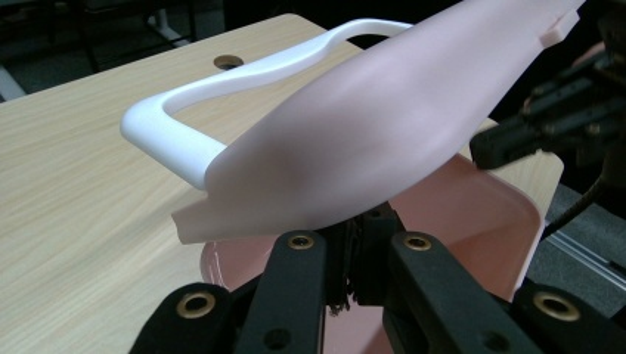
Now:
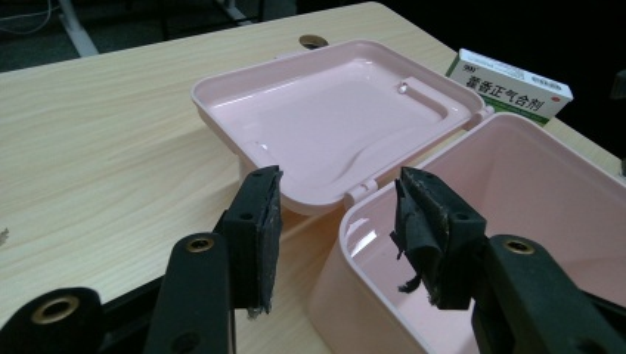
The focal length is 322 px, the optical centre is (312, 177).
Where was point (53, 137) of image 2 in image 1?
out of view
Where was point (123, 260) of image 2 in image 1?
[30, 316]
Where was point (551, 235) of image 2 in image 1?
[445, 219]
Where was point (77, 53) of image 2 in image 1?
[2, 96]
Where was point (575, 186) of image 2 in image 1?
[451, 174]
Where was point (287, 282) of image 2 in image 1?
hidden
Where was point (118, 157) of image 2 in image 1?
[23, 210]
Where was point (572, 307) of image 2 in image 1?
on the gripper
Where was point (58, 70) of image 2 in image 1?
out of view
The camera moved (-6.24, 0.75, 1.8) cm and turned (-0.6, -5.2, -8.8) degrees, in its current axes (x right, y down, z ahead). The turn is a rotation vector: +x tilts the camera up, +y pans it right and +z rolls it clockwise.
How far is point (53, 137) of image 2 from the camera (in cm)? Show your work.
Match in image 1: out of view, so can't triangulate
Depth by eye: about 31.9 cm
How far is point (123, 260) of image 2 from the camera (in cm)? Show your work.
Match in image 1: (30, 316)
Lens distortion: small
With the camera's turn undone = (30, 316) rotated by (0.6, 5.2, 8.8) degrees = (63, 263)
Shift in x = 63 - 123 = -60 px
Pixels from centre = 63 - 312 = -249 px
Depth = (focal length * move right - pixels from centre * move ahead) / shift = (322 * (-6.24) - (-249) * 1.8) / (-60) = (-2009.28 - (-448.2)) / (-60) = -1561.08 / (-60) = 26.0 cm
